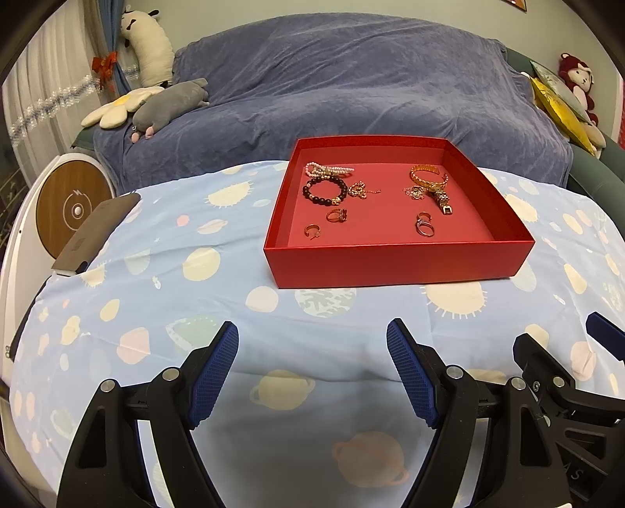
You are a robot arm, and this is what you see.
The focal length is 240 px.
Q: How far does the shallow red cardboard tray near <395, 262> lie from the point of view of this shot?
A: The depth is 179mm.
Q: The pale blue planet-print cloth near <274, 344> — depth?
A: Estimated at 174mm.
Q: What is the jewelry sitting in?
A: A red tray
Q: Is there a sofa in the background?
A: Yes, there is a sofa behind the table.
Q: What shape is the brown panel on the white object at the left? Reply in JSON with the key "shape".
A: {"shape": "round"}
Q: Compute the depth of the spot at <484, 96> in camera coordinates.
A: 722mm.
